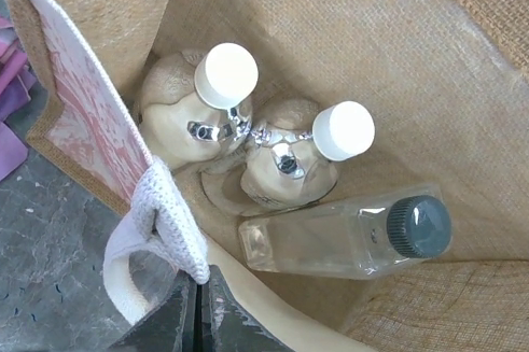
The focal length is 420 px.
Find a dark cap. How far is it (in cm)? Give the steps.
Location: (418, 222)
Edges: (387, 227), (450, 227)
Apparent size = 450 - 387 = 63 px
True size: about 3.6 cm
Depth = focal length * true size / apparent size = 420 * 3.6 / 63 = 24.0 cm
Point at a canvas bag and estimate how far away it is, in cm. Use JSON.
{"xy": [379, 36], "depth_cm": 22.3}
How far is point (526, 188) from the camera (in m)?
0.241
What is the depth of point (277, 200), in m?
0.288
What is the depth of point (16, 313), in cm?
32.0
